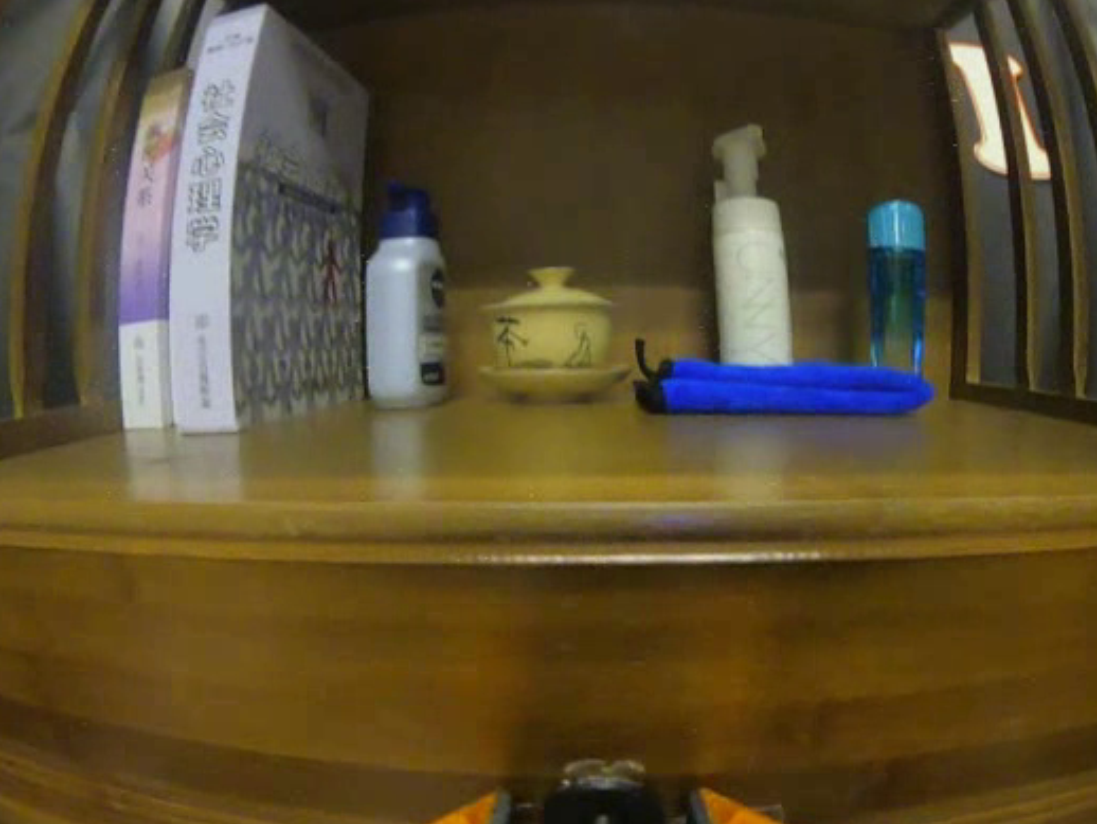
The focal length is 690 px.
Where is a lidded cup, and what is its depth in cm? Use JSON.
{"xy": [551, 327], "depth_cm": 34.7}
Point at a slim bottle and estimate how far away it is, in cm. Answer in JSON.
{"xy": [896, 284], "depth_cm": 36.5}
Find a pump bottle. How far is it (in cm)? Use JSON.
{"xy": [750, 253], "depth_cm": 37.2}
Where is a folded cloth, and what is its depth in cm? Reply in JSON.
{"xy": [786, 388], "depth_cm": 31.2}
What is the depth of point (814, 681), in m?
0.14
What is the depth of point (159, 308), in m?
0.29
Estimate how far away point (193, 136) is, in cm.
23.1
